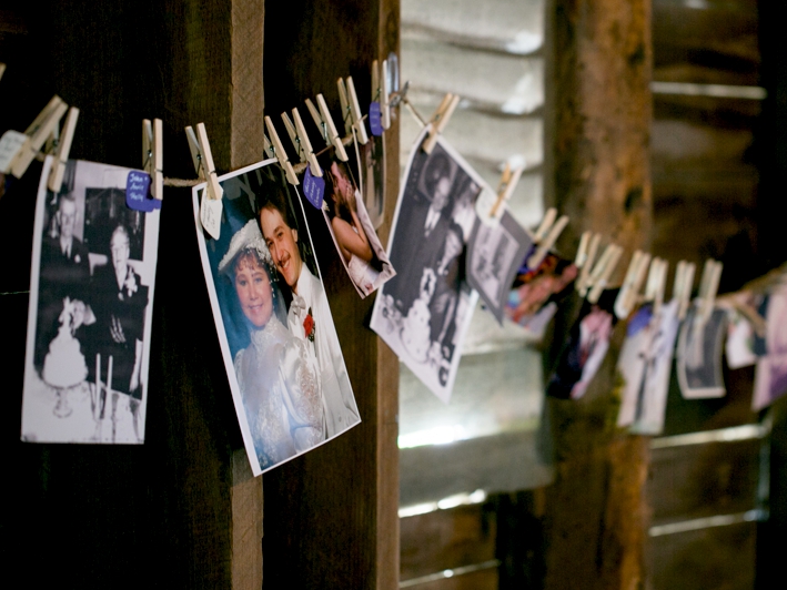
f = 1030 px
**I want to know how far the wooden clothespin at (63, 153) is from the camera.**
86.8 centimetres

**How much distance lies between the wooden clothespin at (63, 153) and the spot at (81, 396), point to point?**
20.4 centimetres

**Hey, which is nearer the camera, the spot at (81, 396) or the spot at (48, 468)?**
The spot at (81, 396)

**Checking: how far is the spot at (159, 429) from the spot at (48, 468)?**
14.6 centimetres

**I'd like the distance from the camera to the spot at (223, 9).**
93.7 centimetres

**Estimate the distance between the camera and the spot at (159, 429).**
98.0 centimetres

